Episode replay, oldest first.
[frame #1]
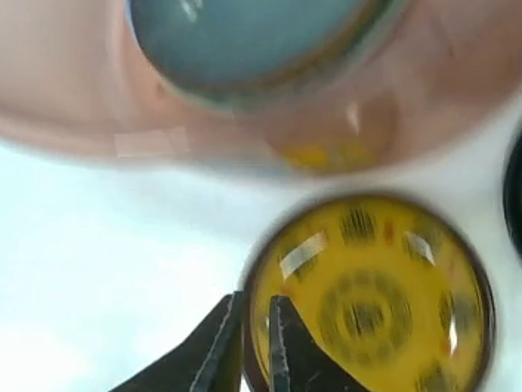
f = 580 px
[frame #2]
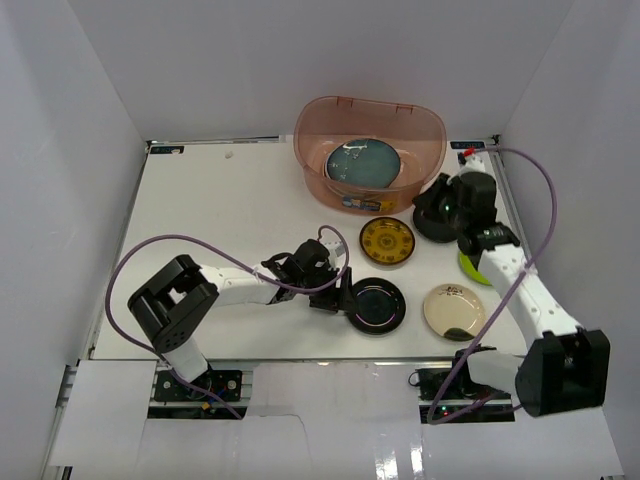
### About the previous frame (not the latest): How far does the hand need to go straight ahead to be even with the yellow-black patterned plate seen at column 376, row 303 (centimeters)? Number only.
10.2

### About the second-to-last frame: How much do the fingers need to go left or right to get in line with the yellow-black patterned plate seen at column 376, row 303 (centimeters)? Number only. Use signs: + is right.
6.0

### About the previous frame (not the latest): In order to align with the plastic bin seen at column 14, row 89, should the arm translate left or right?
left

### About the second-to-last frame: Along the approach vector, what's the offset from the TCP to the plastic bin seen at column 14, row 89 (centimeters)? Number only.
18.7

